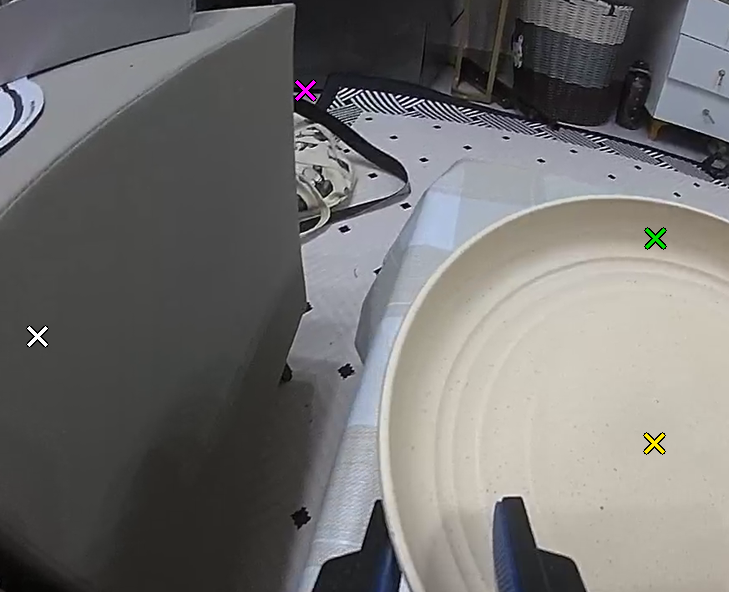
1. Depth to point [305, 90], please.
Approximately 1.598 m.
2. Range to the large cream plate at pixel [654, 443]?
Approximately 0.129 m.
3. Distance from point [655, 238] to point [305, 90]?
Approximately 1.603 m.
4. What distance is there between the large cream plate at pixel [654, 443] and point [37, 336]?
Approximately 0.230 m.
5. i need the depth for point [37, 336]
Approximately 0.181 m.
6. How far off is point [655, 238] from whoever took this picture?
Approximately 0.170 m.
